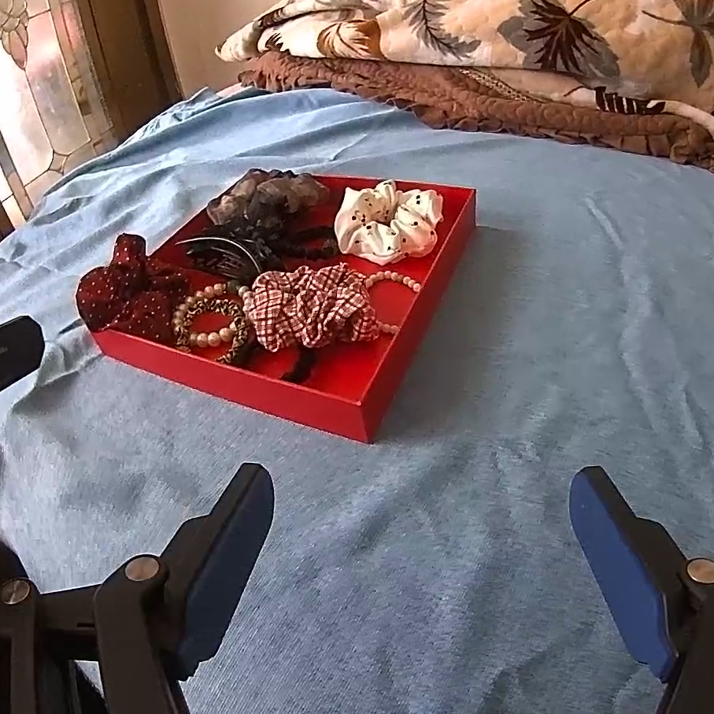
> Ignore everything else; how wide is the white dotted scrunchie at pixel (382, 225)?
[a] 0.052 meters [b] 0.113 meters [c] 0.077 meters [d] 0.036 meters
c
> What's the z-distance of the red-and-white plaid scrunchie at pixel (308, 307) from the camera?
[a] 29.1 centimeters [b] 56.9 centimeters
a
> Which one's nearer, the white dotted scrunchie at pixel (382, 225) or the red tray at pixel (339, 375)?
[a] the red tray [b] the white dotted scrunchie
a
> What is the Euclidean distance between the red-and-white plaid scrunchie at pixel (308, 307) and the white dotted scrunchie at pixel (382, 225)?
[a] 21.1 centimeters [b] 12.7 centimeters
b
